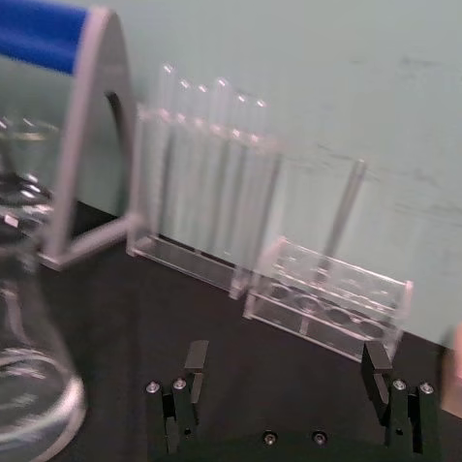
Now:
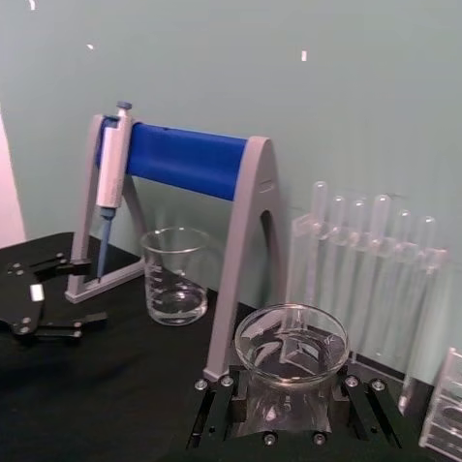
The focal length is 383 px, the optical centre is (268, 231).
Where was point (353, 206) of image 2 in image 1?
[196, 91]
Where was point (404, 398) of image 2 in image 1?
[238, 282]
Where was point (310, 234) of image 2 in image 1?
[157, 121]
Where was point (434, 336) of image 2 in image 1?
[272, 229]
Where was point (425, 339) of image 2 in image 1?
[265, 232]
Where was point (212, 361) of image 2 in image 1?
[50, 245]
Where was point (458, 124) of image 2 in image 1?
[295, 20]
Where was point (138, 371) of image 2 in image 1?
out of view
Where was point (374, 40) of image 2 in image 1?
out of view
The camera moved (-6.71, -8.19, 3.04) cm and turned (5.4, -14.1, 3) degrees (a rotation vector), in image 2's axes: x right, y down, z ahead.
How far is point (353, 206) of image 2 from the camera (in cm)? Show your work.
Same point in image 1: (196, 91)
Lens distortion: small
Without the rotation = (196, 91) rotated by (-5.4, 14.1, -3) degrees = (286, 134)
Shift in y = 134 - 206 = -72 px
Pixels from centre = 134 - 231 = -97 px
Depth = (focal length * move down - pixels from centre * move ahead) / shift = (383 * (-8.19) - (-97) * 3.04) / (-72) = (-3136.77 - (-294.88)) / (-72) = -2841.89 / (-72) = 39.5 cm
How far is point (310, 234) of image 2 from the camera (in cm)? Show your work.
Same point in image 1: (157, 121)
Lens distortion: small
Without the rotation = (157, 121) rotated by (-5.4, 14.1, -3) degrees = (251, 166)
Shift in y = 166 - 234 = -68 px
Pixels from centre = 166 - 231 = -65 px
Depth = (focal length * move down - pixels from centre * move ahead) / shift = (383 * (-8.19) - (-65) * 3.04) / (-68) = (-3136.77 - (-197.6)) / (-68) = -2939.17 / (-68) = 43.2 cm
